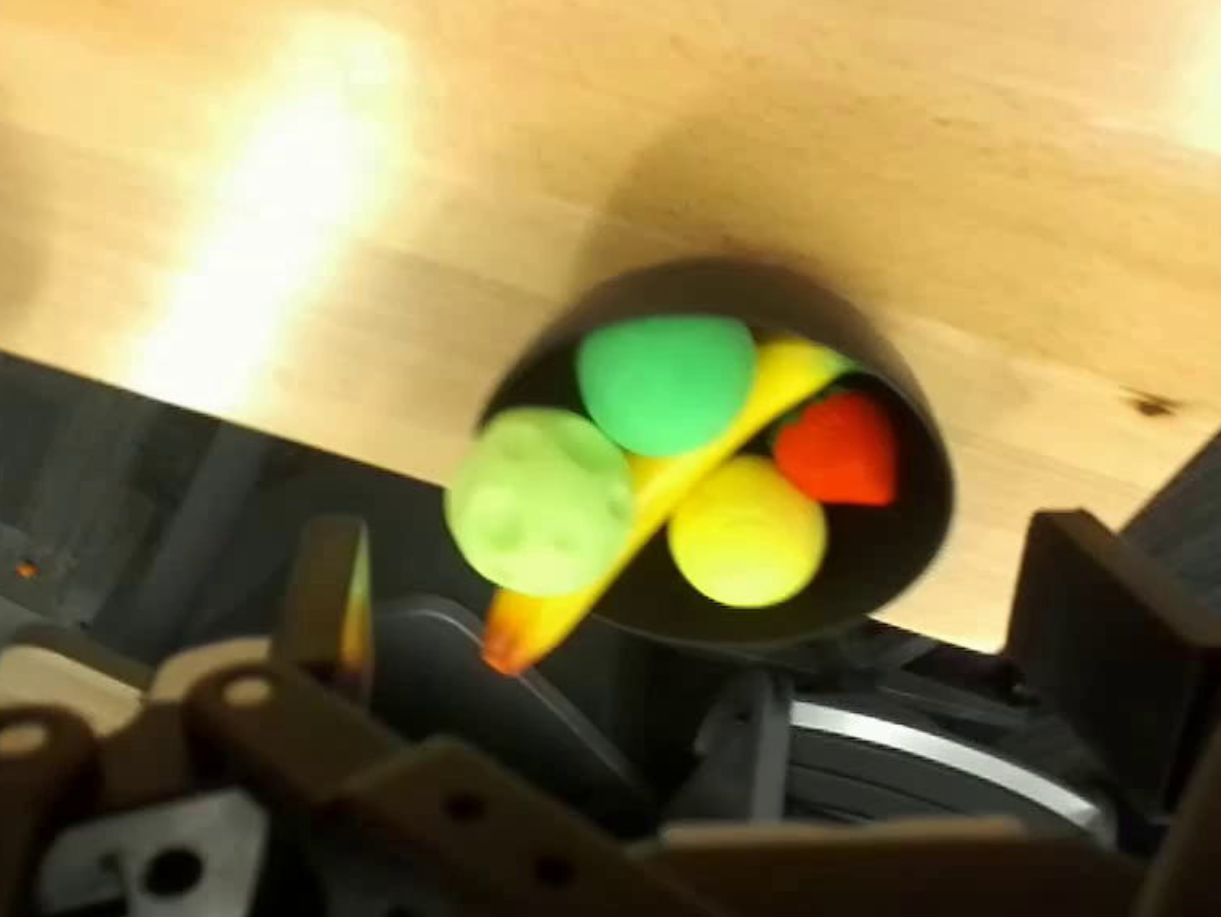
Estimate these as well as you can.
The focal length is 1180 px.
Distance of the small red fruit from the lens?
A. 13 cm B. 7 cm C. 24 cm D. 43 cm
D.

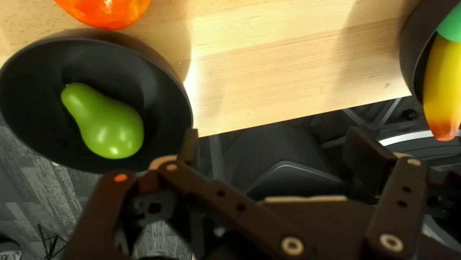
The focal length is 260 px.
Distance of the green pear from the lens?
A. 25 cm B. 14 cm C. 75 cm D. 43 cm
A.

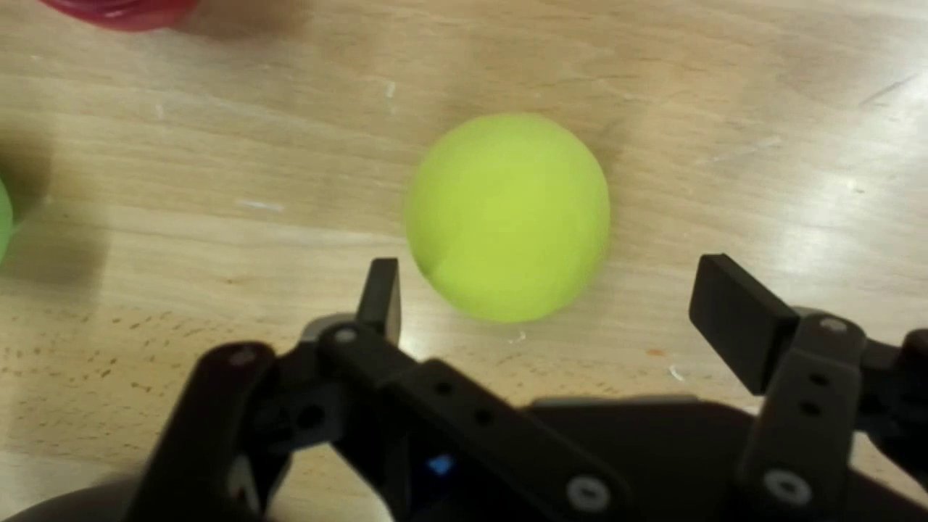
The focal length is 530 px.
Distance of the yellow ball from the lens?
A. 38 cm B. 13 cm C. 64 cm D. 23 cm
B.

